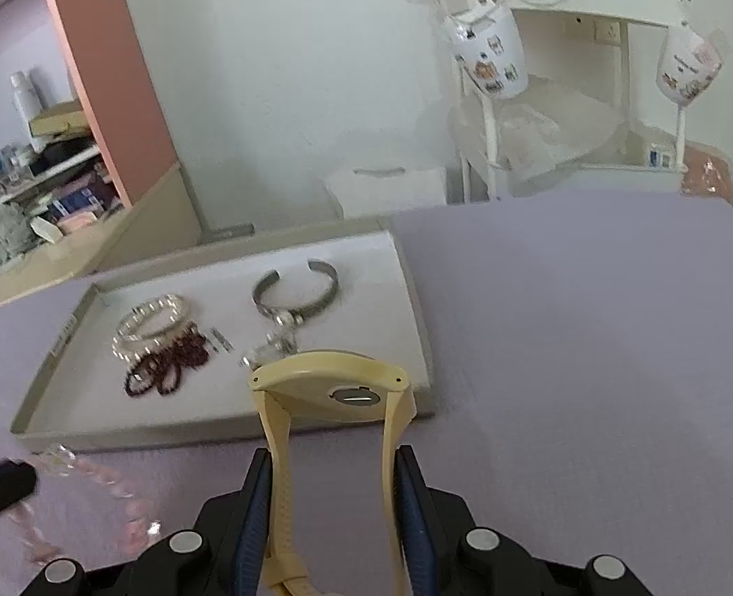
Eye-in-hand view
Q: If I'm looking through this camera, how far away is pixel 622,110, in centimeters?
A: Roughly 72.5 centimeters from the viewpoint.
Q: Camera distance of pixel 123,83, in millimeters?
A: 606 millimeters, roughly.
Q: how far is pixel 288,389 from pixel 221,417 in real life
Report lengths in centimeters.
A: 11.4 centimeters
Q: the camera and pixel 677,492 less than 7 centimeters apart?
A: no
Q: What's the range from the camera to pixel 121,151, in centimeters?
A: Around 59.9 centimeters.
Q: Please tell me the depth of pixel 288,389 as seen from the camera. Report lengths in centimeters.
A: It's about 11.5 centimeters away.
